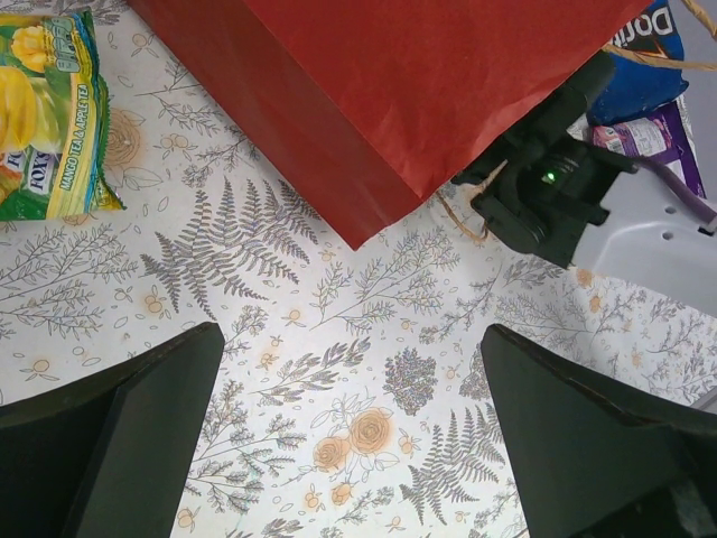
Roughly how far is point [61, 369] from point [465, 105] in the actual scene?
Answer:
30.6 cm
How much distance lies between point [467, 109] and point [474, 75], point to point?
Answer:
1.7 cm
13 cm — is point [61, 369] closer than that to the camera? Reply YES or NO.
Answer:
NO
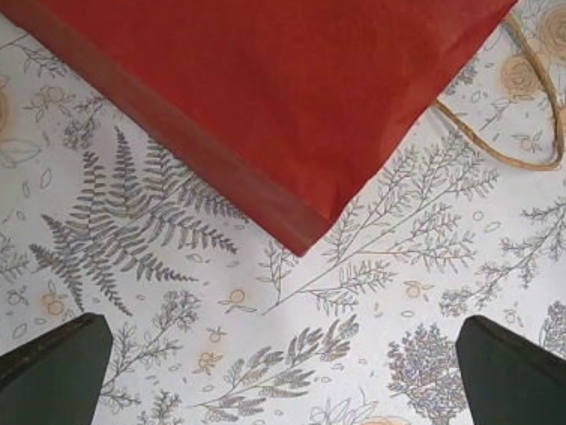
Roughly how far is point [149, 280] from point [27, 9] in the actual scene?
Answer:
15.6 cm
How much distance lies between point [319, 217] and point [398, 286], point to point?
Answer:
14.2 cm
18 cm — is point [398, 286] closer than that to the camera? Reply YES or NO.
Answer:
NO
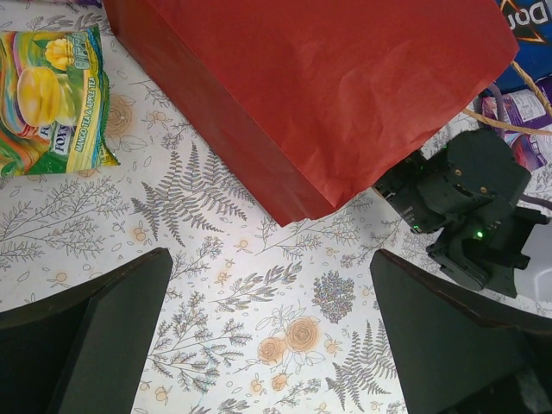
Roughly how far is point [489, 220] from point [413, 67] in the actual scene?
Answer:
14.2 cm
How much distance lies between point [262, 220] and point [523, 401], point to point?
Answer:
32.5 cm
20 cm — is point [262, 220] closer than that to the camera? Reply YES or NO.
Answer:
NO
